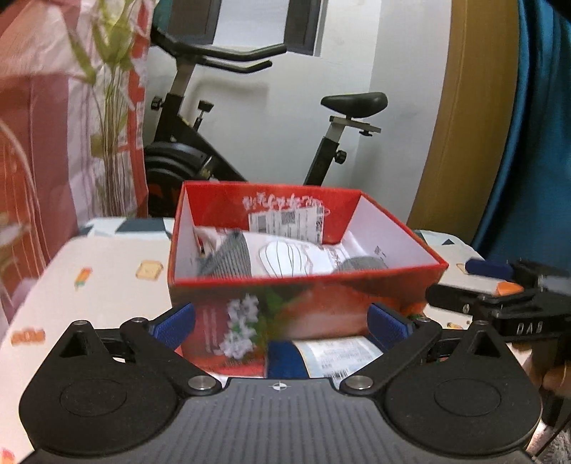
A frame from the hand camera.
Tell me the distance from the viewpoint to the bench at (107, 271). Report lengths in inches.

14.3 inches

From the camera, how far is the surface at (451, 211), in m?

0.767 metres

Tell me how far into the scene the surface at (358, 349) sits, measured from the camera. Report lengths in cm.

24.0 centimetres

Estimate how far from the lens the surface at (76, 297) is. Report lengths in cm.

30.1 centimetres

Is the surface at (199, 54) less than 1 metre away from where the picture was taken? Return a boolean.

true

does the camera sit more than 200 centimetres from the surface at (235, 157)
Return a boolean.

false

